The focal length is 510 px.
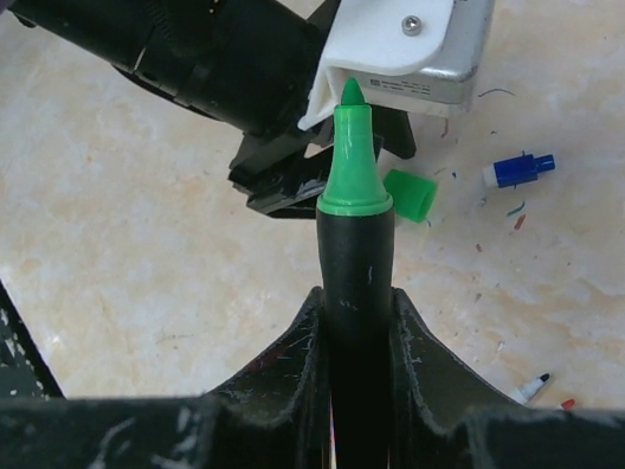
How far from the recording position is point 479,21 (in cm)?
14.1

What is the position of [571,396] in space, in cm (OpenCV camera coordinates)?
(13.4, 8.4, 24.9)

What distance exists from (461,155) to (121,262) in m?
0.267

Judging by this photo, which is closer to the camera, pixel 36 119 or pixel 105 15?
pixel 105 15

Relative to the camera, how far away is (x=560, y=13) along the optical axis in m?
0.302

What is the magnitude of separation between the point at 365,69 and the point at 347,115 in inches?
2.16

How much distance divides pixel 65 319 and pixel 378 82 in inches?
13.94

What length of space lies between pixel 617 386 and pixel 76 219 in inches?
16.23

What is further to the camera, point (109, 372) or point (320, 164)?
point (109, 372)

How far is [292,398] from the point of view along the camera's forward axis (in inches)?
2.87

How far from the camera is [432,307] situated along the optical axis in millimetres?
294

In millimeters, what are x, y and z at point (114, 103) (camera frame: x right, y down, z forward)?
(-168, -113, 464)

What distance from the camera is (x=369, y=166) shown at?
4.07 inches

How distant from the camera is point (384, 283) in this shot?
0.107 metres

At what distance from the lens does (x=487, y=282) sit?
283mm

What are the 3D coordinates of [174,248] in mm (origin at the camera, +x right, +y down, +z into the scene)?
(-99, 10, 392)

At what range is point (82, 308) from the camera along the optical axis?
1.372 ft

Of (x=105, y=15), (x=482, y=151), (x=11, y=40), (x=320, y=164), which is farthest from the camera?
(x=11, y=40)

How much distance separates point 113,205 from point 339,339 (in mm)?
364

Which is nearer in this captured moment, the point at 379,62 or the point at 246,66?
the point at 379,62

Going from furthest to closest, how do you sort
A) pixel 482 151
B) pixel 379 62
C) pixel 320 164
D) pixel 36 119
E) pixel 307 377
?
pixel 36 119, pixel 482 151, pixel 320 164, pixel 379 62, pixel 307 377

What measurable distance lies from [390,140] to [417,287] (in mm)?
88

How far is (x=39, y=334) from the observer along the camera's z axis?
1.417 feet
